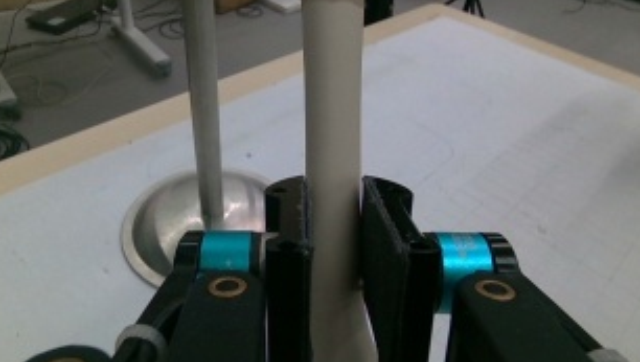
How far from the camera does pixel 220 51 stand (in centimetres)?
202.5

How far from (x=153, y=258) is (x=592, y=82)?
2.117 ft

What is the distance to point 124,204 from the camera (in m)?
0.39

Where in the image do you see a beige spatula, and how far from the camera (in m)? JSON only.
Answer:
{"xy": [333, 101], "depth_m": 0.095}

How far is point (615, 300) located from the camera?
0.37 meters

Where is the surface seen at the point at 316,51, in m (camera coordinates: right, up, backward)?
(-0.001, 0.027, -0.095)

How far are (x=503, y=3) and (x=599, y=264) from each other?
2920 mm

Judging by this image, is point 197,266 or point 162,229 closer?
point 197,266

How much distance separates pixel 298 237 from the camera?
80mm

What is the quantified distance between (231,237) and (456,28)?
2.562 ft

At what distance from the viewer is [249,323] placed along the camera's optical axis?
61mm

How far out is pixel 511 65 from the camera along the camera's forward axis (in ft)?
2.26

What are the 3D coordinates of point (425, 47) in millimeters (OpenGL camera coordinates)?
(158, 203, -705)

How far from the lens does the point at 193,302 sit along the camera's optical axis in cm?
6.5

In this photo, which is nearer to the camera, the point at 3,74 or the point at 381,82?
the point at 381,82

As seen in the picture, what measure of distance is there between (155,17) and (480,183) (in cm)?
216.2

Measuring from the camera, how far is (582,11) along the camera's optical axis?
2945 millimetres

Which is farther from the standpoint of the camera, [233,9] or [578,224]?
[233,9]
